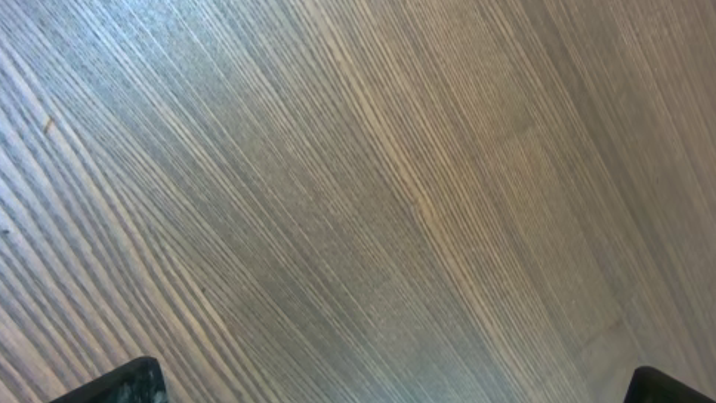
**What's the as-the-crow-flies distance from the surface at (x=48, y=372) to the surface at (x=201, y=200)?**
around 11.1 cm

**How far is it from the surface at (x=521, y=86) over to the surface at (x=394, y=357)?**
around 18.7 cm

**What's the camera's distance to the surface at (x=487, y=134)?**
around 29.5 cm

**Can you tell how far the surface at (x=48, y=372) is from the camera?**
around 24.6 cm

